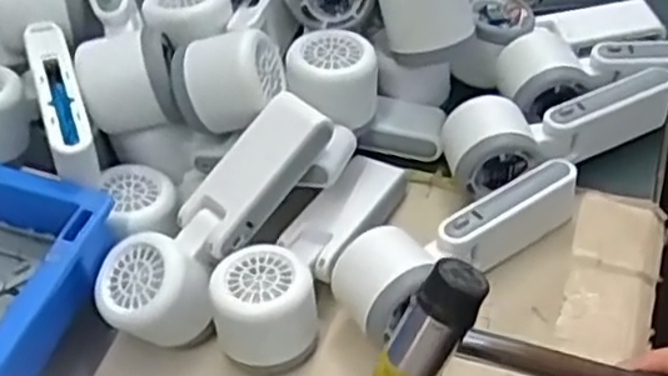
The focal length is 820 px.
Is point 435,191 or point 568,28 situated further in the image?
point 568,28

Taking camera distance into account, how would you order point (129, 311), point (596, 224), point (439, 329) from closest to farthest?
1. point (439, 329)
2. point (129, 311)
3. point (596, 224)

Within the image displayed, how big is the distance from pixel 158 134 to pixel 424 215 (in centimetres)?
18.3

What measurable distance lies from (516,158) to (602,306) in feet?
0.350

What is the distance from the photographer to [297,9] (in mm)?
544

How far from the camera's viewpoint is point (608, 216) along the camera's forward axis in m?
0.520

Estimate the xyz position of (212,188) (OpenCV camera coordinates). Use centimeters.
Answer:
(-7.1, 0.0, 48.7)

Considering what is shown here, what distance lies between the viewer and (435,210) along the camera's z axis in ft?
1.804

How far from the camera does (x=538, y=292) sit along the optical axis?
489 millimetres

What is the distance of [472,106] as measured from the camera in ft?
1.755

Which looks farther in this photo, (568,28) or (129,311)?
(568,28)

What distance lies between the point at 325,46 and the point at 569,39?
0.647ft

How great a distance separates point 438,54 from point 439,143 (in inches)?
2.36

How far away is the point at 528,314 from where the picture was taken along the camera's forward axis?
48.1cm

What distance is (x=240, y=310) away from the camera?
1.468ft

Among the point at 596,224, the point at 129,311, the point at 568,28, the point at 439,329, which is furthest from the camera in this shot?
the point at 568,28

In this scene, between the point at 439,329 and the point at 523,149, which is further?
the point at 523,149

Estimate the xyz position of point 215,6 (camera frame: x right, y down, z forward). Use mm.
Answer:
(-76, -118, 550)

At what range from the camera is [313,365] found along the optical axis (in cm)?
47.8

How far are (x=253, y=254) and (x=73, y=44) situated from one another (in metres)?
0.184

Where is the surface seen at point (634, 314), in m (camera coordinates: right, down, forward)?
(0.181, 0.076, 0.475)

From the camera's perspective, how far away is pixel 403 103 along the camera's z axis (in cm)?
57.7

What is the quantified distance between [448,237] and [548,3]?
0.261 metres
